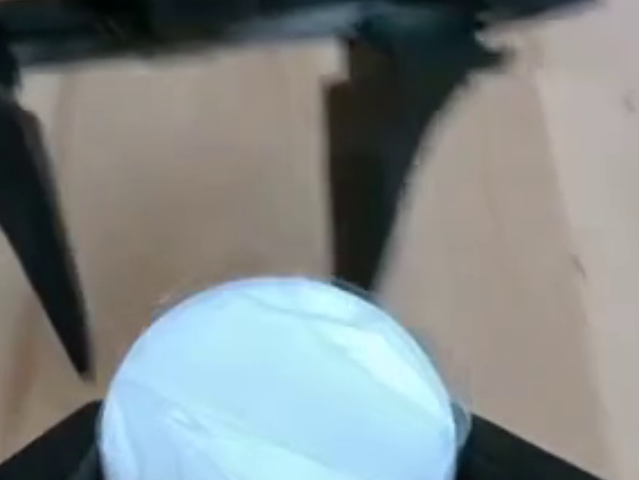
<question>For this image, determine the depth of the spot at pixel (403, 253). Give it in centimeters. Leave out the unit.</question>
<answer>27.0</answer>
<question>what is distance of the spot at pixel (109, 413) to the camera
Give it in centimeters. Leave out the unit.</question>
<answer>8.6</answer>
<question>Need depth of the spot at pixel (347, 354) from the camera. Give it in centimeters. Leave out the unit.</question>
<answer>8.9</answer>
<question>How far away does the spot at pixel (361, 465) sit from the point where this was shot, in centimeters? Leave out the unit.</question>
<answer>8.4</answer>
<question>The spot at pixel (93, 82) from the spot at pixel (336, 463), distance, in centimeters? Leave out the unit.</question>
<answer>23.4</answer>
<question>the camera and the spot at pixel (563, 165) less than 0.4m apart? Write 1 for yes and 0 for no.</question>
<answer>1</answer>
